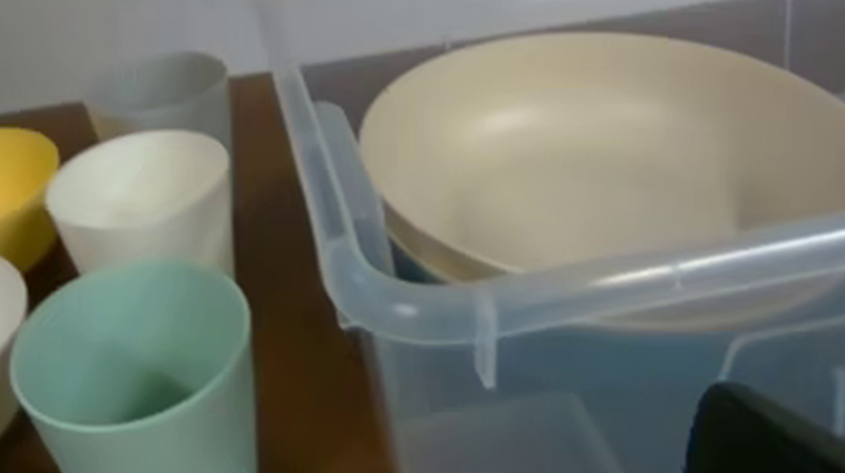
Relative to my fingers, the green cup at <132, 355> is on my left.
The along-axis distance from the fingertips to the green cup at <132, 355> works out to 0.160m.
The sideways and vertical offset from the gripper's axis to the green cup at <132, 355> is 0.062m to the left and 0.126m down.
